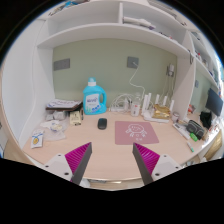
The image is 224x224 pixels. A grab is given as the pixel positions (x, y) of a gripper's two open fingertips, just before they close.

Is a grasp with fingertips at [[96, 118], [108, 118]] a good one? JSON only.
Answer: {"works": false, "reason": "misses"}

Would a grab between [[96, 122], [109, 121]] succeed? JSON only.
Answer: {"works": true}

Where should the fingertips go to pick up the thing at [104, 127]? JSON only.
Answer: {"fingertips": [[96, 124], [108, 124]]}

